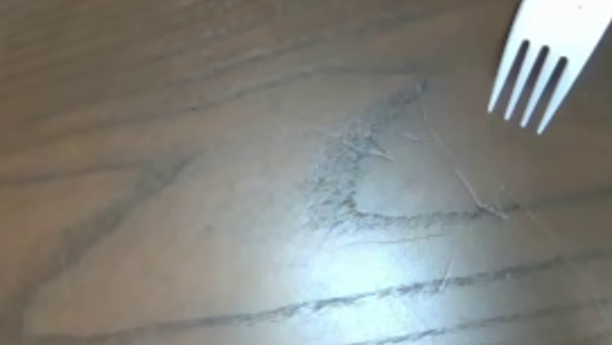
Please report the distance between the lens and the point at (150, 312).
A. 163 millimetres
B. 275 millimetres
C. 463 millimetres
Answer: B. 275 millimetres
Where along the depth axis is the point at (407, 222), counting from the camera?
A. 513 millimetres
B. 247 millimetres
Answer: B. 247 millimetres
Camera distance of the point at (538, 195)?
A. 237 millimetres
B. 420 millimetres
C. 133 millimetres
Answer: A. 237 millimetres
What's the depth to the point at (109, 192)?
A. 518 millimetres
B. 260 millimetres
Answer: B. 260 millimetres
